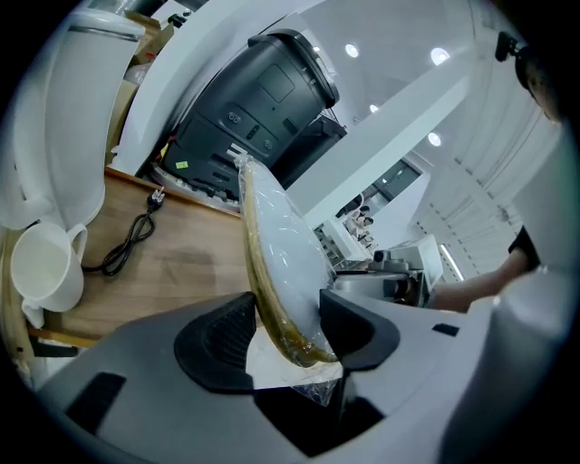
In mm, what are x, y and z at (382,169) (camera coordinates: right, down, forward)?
(526, -329, 640)

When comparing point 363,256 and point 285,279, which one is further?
point 363,256

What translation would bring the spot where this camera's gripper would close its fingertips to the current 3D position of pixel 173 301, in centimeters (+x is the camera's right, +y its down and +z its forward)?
(-18.4, 6.0, 4.7)

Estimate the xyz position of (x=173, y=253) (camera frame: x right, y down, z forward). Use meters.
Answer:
(-0.205, 0.046, 0.199)

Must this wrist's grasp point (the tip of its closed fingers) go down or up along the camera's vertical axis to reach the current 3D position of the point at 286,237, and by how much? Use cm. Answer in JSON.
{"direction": "up", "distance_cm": 4.6}

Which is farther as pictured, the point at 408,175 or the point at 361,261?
the point at 408,175

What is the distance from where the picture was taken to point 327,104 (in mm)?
624

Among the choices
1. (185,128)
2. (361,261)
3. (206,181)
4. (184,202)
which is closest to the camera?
(184,202)

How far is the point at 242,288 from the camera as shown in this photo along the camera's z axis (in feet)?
0.861

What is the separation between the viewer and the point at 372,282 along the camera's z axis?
0.392 ft

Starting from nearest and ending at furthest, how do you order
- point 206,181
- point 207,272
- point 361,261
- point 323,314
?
point 323,314 → point 207,272 → point 206,181 → point 361,261

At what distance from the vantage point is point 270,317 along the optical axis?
8.3cm

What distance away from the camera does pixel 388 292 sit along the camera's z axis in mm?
116

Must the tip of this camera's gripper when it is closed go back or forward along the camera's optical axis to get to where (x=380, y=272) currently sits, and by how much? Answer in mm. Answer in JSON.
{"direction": "forward", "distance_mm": 62}

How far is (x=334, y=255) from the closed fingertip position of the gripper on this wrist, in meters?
0.765

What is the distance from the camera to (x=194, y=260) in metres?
0.223

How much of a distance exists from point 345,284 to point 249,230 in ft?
0.333

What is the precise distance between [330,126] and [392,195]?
18.660 feet

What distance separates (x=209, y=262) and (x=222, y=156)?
0.605m

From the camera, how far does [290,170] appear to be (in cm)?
102.5

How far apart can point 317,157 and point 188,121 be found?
86.7 centimetres

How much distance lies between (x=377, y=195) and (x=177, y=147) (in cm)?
669.1

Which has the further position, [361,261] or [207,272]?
[361,261]

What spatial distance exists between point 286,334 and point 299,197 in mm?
737

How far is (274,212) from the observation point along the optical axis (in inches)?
4.11

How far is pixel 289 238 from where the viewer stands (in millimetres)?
104

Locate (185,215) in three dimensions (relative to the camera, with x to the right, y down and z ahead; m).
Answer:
(-0.227, -0.028, 0.257)
